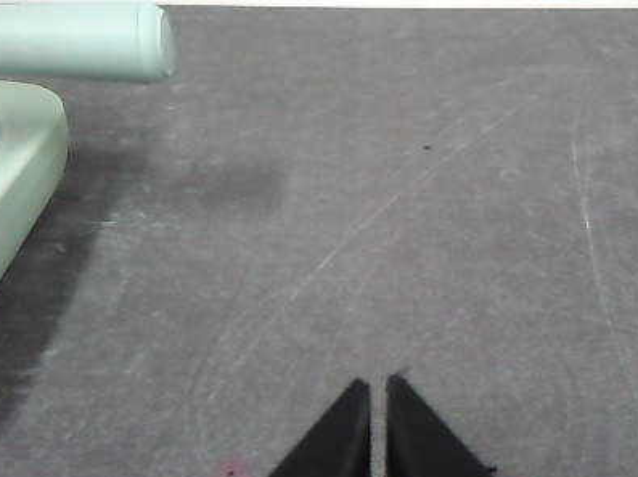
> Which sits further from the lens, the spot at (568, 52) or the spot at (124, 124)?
That's the spot at (568, 52).
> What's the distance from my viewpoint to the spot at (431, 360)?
I'd estimate 29.7 centimetres.
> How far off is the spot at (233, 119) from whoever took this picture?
About 48.6 centimetres from the camera.
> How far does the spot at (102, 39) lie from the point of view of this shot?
Depth: 28.4 centimetres.
